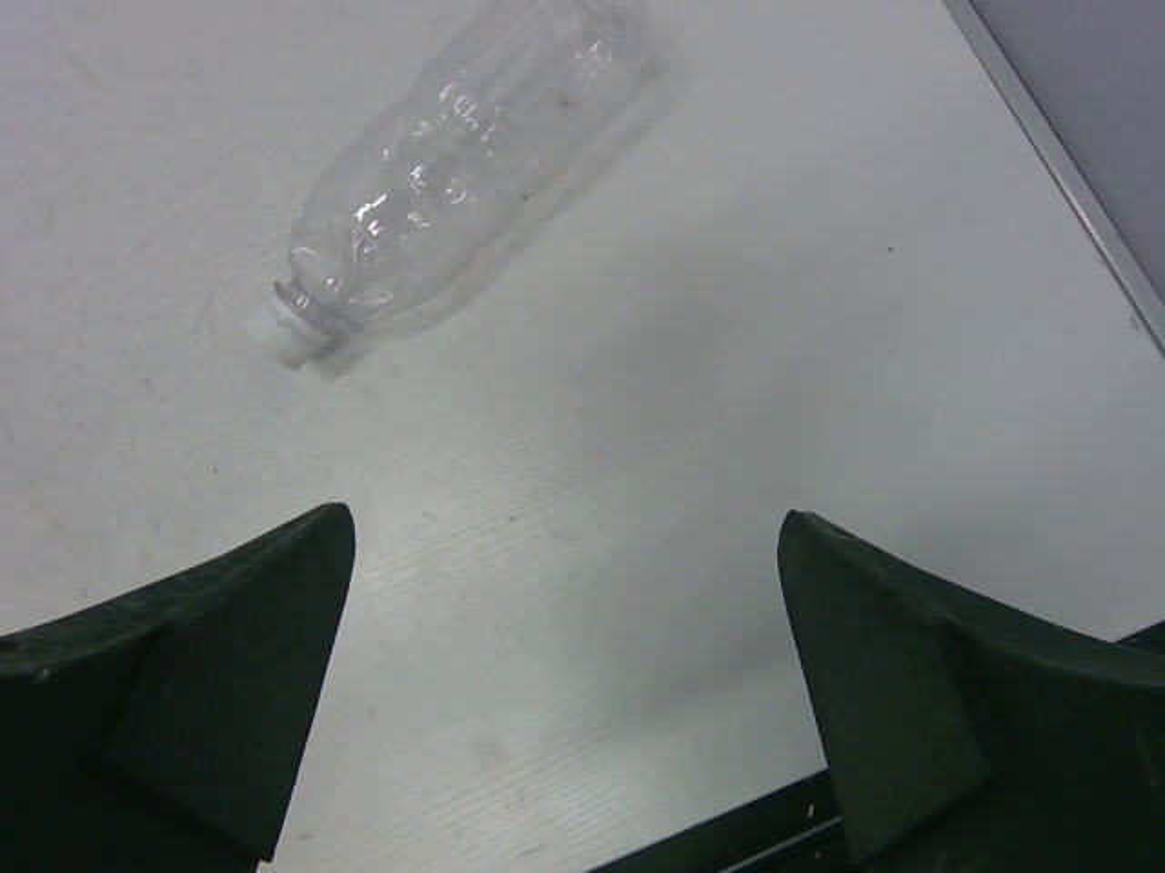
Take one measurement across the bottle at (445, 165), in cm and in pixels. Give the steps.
True size ≈ 7.1 cm
Edges: (388, 109), (506, 226)
Size in pixels = √((506 - 388)² + (226 - 109)²) = 166 px
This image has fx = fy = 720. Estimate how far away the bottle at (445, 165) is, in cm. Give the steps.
Distance from the camera = focal length × true size / size in pixels = 720 × 7.1 / 166 = 30.8 cm
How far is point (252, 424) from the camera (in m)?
0.326
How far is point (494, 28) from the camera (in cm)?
28.8
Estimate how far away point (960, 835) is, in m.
0.081
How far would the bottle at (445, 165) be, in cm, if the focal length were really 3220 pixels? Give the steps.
Distance from the camera = focal length × true size / size in pixels = 3220 × 7.1 / 166 = 137.7 cm
